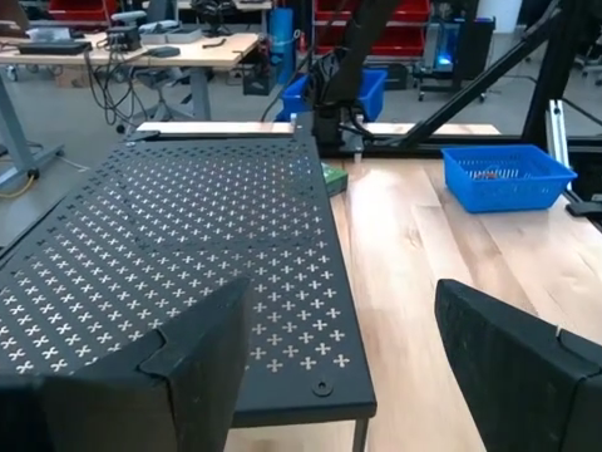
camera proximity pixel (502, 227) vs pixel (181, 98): pixel (502, 227)
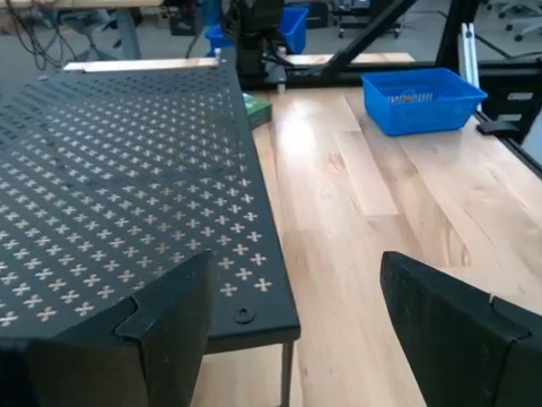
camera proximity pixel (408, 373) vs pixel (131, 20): pixel (408, 373)
